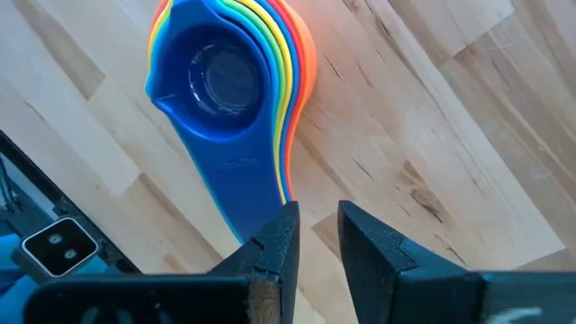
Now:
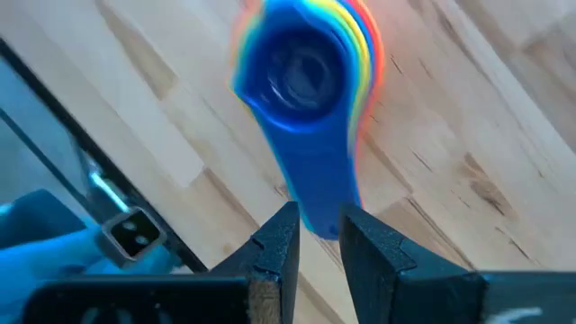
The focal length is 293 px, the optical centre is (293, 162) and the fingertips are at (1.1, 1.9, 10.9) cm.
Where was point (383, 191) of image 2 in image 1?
[326, 200]
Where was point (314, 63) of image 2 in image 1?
[236, 66]
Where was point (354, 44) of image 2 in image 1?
[272, 47]
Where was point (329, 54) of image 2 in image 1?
[247, 57]
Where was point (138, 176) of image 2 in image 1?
[67, 183]
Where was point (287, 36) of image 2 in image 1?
[199, 35]
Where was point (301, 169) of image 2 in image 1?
[224, 182]
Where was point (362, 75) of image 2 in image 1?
[283, 81]
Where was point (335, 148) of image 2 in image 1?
[258, 160]
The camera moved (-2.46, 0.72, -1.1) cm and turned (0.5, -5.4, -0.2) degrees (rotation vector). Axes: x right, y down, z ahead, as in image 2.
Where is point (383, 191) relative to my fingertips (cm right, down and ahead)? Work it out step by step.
Match in image 1: (326, 200)
Lens distortion: small
Corrected for the turn = (326, 200) rotated by (-0.5, 5.4, 0.2) degrees = (354, 203)
Shift in x = 354 - 383 = -29 px
Pixels from centre = 354 - 293 = 61 px
Depth = (focal length × move right - pixels from centre × move ahead) / shift = (293 × (-2.46) - 61 × (-1.1)) / (-29) = (-720.78 - (-67.1)) / (-29) = -653.68 / (-29) = 22.5 cm
Right of the camera = (x - centre x) × depth / focal length = (383 - 293) × 22.5 / 293 = 6.9 cm
Down from the camera = (y - centre y) × depth / focal length = (191 - 162) × 22.5 / 293 = 2.2 cm
From the fingertips = (right, down, depth) - fingertips = (6.9, 2.2, 22.5) - (1.1, 1.9, 10.9) = (5.8, 0.3, 11.6) cm
Would closing now pinch that exact spot? no
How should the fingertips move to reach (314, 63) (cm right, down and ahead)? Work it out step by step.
Match in image 1: (236, 66)
Lens distortion: small
Corrected for the turn = (236, 66) rotated by (-0.5, 5.4, 0.2) degrees = (265, 70)
Shift in x = 265 - 314 = -49 px
Pixels from centre = 265 - 293 = -28 px
Depth = (focal length × move right - pixels from centre × move ahead) / shift = (293 × (-2.46) - (-28) × (-1.1)) / (-49) = (-720.78 - 30.8) / (-49) = -751.58 / (-49) = 15.3 cm
Right of the camera = (x - centre x) × depth / focal length = (314 - 293) × 15.3 / 293 = 1.1 cm
Down from the camera = (y - centre y) × depth / focal length = (63 - 162) × 15.3 / 293 = -5.2 cm
From the fingertips = (right, down, depth) - fingertips = (1.1, -5.2, 15.3) - (1.1, 1.9, 10.9) = (0.0, -7.1, 4.4) cm
Would closing now pinch that exact spot? no
